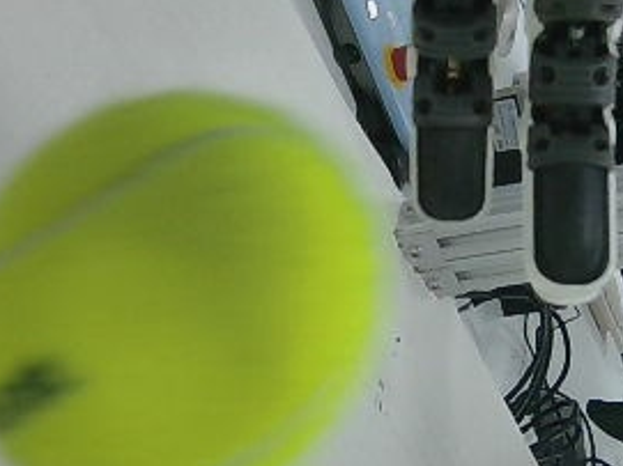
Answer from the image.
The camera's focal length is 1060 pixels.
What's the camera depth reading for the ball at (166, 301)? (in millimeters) 176 millimetres
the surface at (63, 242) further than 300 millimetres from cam No
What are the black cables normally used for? Carrying power or data
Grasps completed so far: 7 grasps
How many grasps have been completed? 7 grasps
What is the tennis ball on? A white surface
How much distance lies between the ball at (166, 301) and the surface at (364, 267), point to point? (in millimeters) 40 millimetres
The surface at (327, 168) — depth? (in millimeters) 206 millimetres
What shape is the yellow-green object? It is round, like a sphere.
